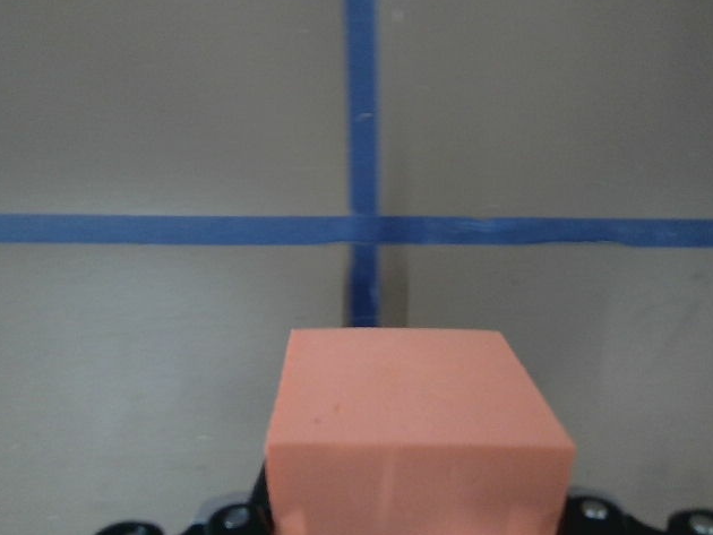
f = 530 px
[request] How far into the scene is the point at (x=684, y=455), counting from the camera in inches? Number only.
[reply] 7.9
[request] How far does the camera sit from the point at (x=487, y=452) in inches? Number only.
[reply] 4.1
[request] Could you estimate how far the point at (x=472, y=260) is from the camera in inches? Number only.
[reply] 7.2
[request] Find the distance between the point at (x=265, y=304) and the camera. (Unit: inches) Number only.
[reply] 7.3
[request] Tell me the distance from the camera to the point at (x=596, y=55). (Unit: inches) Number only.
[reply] 6.6
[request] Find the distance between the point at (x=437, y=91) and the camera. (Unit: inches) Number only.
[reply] 6.7
